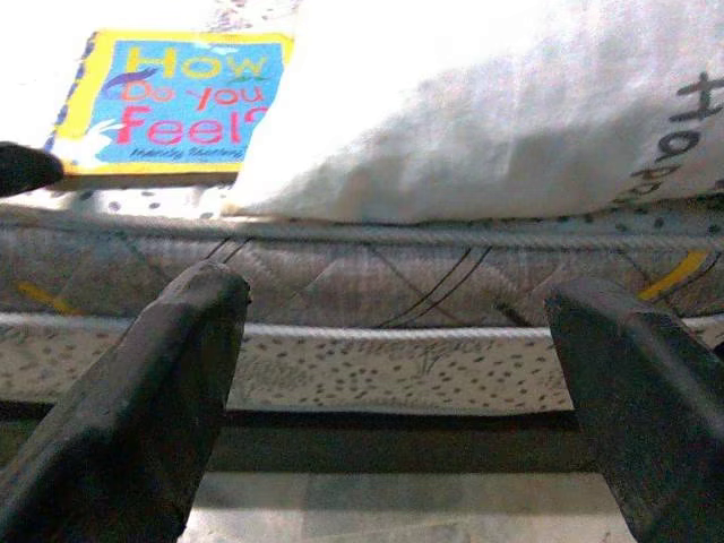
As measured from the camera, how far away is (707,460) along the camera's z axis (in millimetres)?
58

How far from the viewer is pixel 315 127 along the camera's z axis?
230 millimetres

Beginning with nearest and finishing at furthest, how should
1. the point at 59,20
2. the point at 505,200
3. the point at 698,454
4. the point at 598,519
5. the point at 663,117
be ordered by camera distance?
1. the point at 698,454
2. the point at 663,117
3. the point at 505,200
4. the point at 59,20
5. the point at 598,519

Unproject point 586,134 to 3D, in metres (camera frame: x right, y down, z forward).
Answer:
(0.100, -0.059, 0.205)

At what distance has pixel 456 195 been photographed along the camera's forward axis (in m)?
0.233

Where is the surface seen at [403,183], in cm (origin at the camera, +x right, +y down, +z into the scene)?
(2.0, -4.2, 23.0)

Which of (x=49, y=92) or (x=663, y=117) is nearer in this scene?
(x=663, y=117)

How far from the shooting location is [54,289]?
0.913 ft

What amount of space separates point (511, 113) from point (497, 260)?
0.304 feet

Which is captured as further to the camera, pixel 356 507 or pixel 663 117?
pixel 356 507

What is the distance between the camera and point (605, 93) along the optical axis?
195 millimetres

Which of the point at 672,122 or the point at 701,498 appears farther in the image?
the point at 672,122

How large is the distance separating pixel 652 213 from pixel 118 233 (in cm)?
32.1

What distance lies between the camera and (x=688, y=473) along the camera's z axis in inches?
2.41

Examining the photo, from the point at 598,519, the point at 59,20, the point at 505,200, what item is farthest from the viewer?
the point at 598,519

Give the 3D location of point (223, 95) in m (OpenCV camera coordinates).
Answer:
(-0.107, -0.131, 0.351)

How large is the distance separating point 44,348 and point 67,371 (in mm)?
34

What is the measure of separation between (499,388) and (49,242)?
0.327 m

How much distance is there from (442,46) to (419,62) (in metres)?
0.012

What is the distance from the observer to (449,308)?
0.284 meters

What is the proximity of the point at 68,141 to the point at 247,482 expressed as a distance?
44.6cm

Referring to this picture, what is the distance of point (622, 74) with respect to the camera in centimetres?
19.2

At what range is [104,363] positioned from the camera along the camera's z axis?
0.062m
